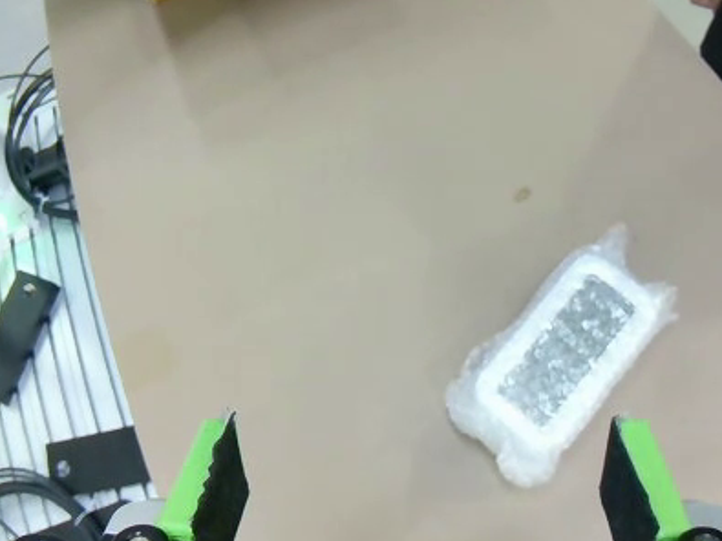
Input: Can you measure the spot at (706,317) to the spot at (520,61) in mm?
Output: 285 millimeters
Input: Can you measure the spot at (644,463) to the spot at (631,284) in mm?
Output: 347 millimeters
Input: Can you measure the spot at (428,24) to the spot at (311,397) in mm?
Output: 369 millimeters
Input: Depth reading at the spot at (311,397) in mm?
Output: 481 millimeters
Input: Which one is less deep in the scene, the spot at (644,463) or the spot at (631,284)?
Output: the spot at (644,463)
